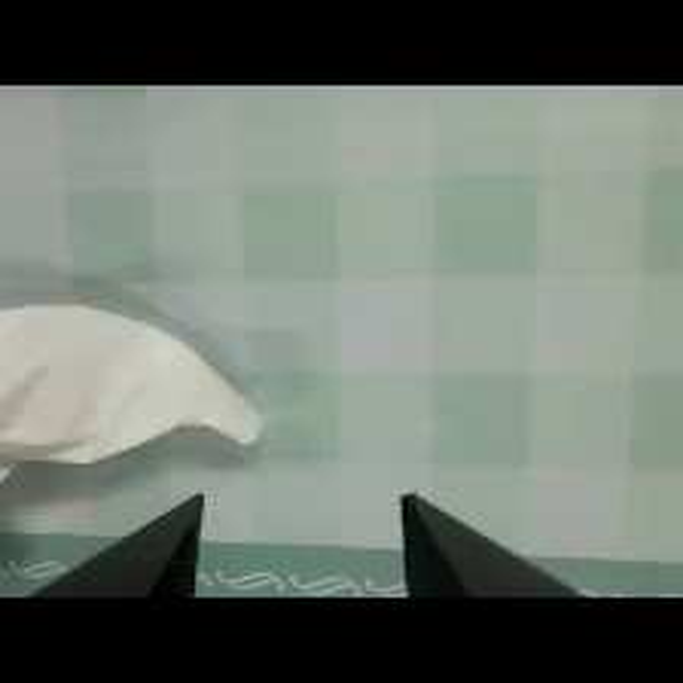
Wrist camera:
Could you estimate how far point [291, 227] is from the camera?

Roughly 29.7 centimetres from the viewpoint.

How far off is point [672, 306] from whoever took this picture?

Its depth is about 28.0 centimetres.

What depth does the camera see point [544, 257] at?

Its depth is about 28.4 centimetres.

How far from point [382, 254] is point [35, 263]?

My estimate is 15.7 centimetres.

